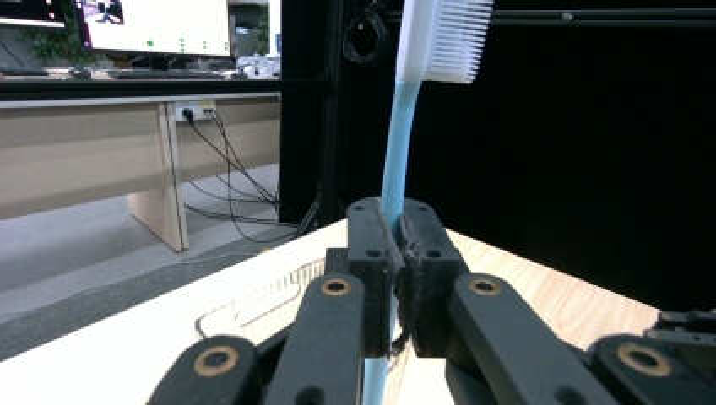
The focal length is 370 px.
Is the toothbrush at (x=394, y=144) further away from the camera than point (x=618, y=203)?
No.
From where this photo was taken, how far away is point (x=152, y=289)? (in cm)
136.3
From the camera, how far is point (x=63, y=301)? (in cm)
127.1
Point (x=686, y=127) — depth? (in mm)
792
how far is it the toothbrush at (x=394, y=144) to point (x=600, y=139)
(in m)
1.004
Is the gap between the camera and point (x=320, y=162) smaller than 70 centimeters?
No.
